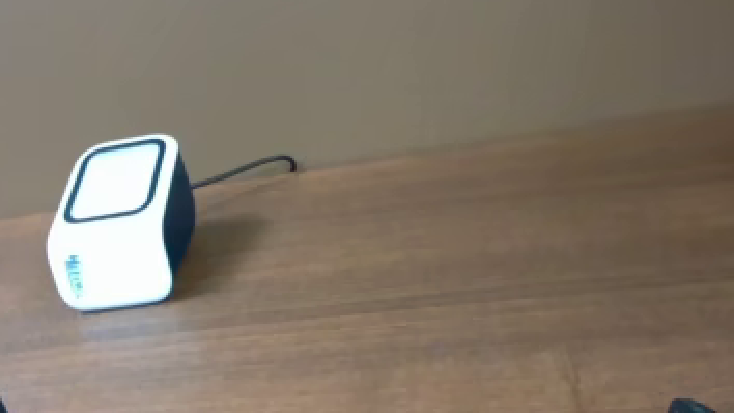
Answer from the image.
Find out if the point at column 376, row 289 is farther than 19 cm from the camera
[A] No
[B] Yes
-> [B]
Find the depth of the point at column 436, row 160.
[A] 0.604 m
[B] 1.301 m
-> [A]
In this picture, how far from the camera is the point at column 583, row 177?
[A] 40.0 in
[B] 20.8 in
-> [B]
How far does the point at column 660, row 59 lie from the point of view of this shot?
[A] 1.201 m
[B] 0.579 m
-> [B]
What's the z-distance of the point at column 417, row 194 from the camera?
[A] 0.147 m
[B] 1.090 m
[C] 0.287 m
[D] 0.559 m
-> [D]
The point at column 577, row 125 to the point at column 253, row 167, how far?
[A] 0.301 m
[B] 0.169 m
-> [A]
